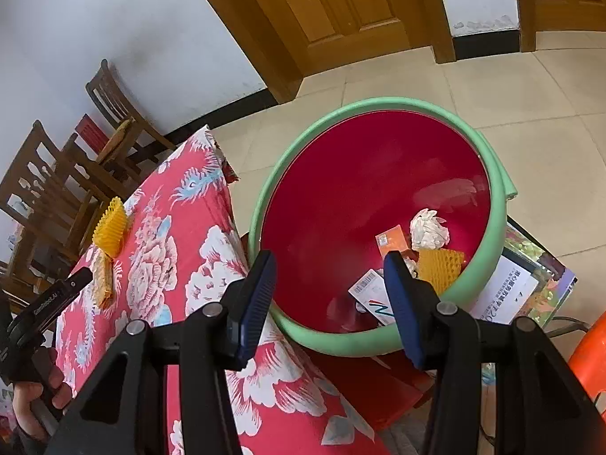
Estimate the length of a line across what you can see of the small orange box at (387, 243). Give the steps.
True size ≈ 4.4 cm
Opposite edges: (378, 247), (404, 236)
Size in the image = √((404 − 378)² + (247 − 236)²) = 28 px
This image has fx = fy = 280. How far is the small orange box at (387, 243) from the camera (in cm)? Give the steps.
Depth = focal length × true size / size in the image = 280 × 4.4 / 28 = 44.0 cm
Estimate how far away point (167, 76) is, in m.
1.402
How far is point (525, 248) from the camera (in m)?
0.349
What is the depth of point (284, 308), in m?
0.234
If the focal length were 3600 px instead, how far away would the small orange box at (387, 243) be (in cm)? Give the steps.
Depth = focal length × true size / size in the image = 3600 × 4.4 / 28 = 565.7 cm
